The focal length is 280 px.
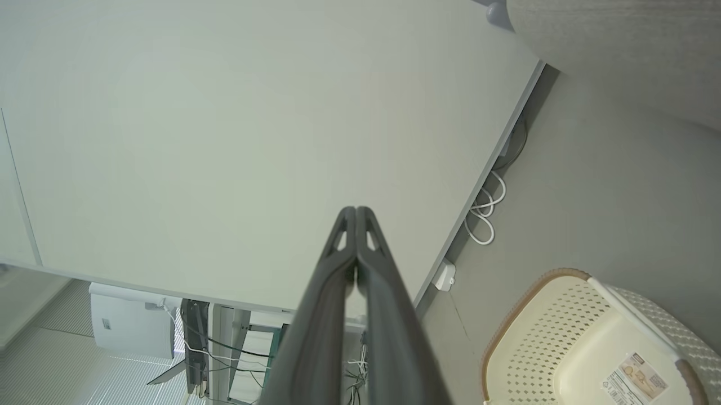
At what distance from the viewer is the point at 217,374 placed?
1113 mm

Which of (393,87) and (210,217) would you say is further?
(210,217)

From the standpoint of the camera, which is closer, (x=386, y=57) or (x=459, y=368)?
(x=386, y=57)

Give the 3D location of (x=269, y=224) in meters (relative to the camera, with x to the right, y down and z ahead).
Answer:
(-0.243, 0.068, 0.745)

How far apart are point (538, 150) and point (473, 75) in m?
0.244

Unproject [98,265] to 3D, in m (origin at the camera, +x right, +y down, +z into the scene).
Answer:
(-0.760, 0.192, 0.766)

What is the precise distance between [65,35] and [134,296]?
88.6 cm

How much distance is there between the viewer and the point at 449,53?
577mm

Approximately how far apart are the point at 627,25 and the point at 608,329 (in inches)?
17.74

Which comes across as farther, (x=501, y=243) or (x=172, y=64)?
(x=501, y=243)

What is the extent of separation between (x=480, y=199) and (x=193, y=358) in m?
1.205

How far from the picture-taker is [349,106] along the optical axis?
61.3 centimetres

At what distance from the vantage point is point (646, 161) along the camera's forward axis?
1.382 ft

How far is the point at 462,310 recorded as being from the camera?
799 millimetres

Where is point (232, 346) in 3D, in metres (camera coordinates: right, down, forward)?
(-0.514, 0.599, 1.094)

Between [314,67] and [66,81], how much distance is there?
0.523 m

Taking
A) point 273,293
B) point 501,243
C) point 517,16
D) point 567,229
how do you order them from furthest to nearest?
point 273,293 → point 501,243 → point 567,229 → point 517,16

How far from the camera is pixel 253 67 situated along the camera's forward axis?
1.842ft

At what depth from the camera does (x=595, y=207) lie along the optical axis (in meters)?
0.490

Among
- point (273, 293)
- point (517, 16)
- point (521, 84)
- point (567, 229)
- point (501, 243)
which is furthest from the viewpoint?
point (273, 293)

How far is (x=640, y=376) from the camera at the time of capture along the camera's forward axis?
0.357 metres

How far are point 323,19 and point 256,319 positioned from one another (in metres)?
1.833

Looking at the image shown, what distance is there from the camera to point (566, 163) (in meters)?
0.570
